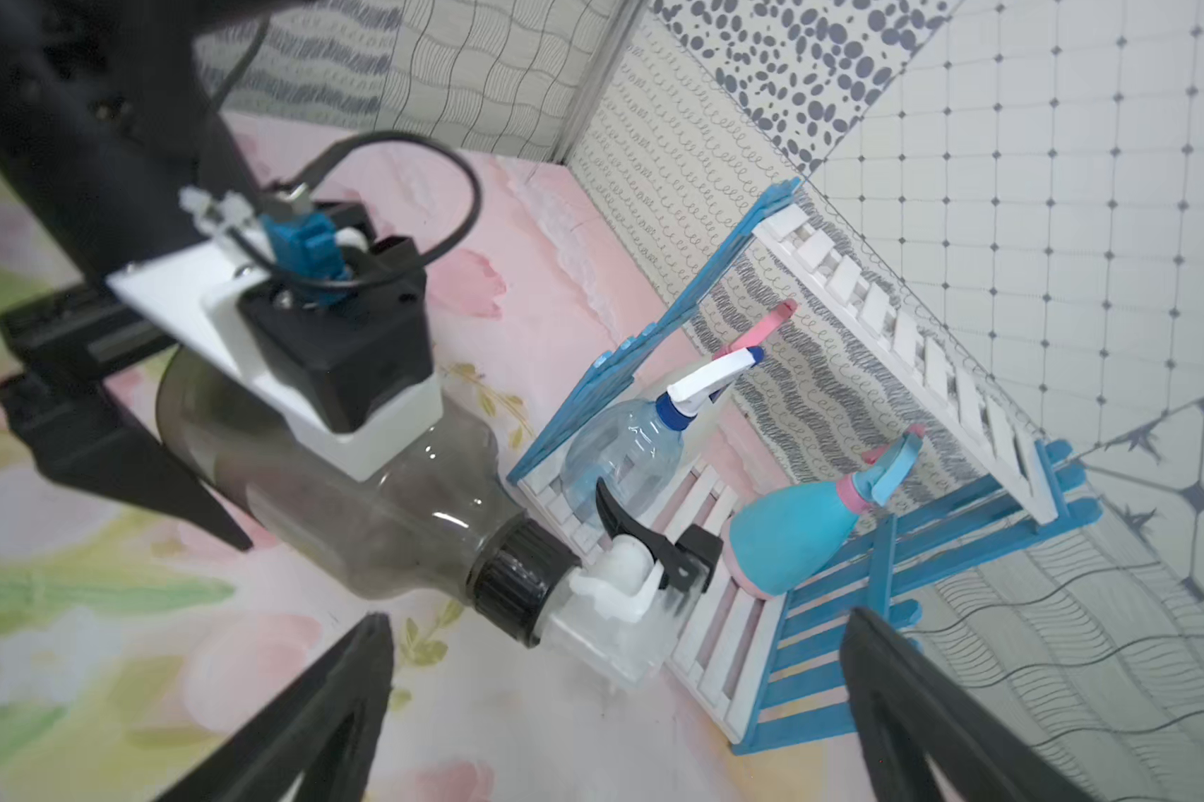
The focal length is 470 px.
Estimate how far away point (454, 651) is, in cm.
33.5
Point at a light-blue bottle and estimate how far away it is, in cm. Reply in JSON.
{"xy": [790, 529], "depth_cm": 44.0}
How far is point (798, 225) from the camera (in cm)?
38.5
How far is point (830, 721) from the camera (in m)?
0.340
